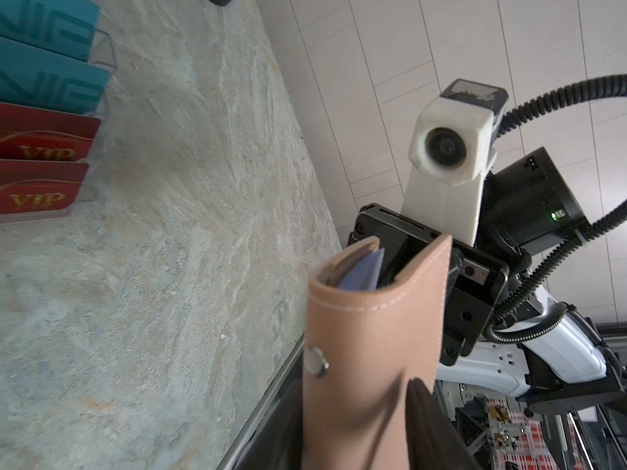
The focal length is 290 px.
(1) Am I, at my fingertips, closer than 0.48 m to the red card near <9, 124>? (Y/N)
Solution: Y
